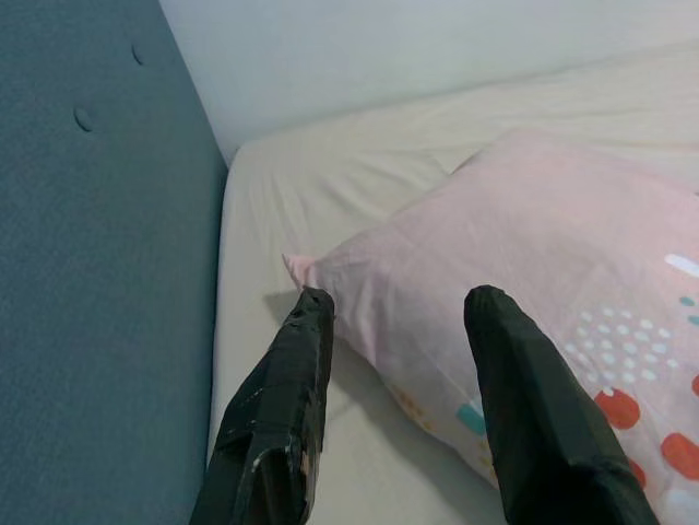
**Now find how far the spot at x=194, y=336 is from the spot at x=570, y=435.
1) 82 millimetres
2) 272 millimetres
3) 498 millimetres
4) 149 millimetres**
3

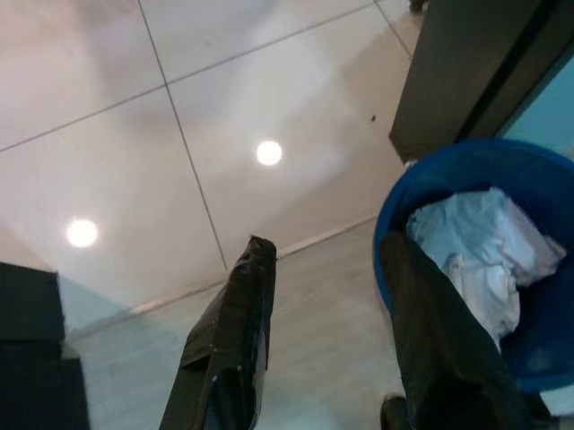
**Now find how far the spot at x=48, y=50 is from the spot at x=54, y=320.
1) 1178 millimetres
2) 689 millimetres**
2

